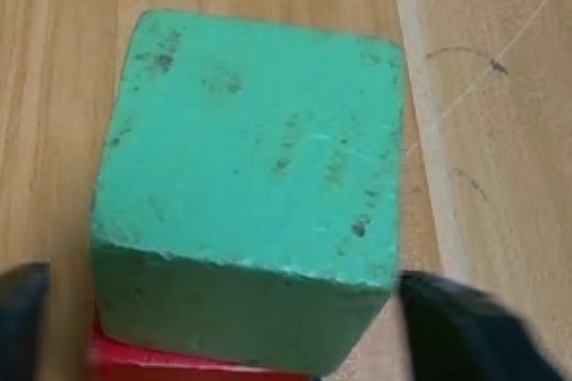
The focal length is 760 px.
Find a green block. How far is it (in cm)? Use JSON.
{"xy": [244, 231], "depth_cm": 9.2}
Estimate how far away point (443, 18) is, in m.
0.219
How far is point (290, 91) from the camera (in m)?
0.099
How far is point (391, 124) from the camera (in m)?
0.097
